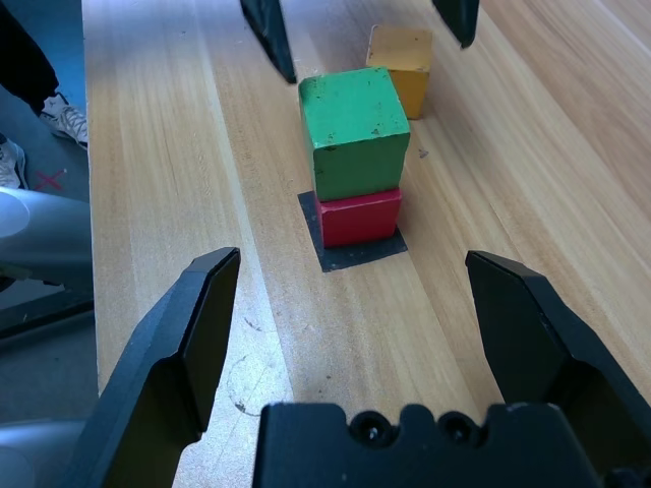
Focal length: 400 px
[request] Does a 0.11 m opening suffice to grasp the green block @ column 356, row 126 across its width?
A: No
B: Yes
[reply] B
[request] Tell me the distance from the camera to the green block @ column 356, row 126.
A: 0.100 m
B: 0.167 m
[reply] B
